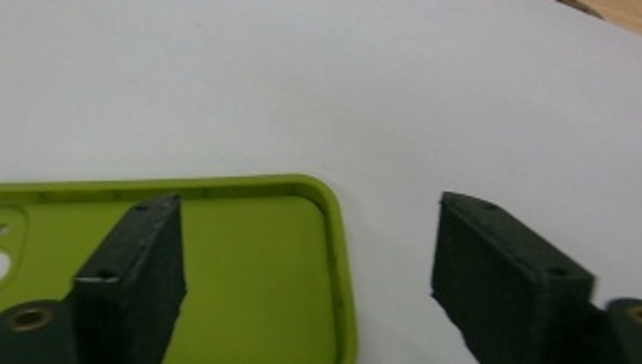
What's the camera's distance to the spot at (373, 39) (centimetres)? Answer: about 23 centimetres
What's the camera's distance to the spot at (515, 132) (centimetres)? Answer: about 21 centimetres
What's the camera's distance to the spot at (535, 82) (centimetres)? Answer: about 22 centimetres
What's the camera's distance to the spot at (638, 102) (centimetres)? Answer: about 22 centimetres
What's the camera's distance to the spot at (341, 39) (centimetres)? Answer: about 23 centimetres
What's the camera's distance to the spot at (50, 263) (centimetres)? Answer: about 16 centimetres
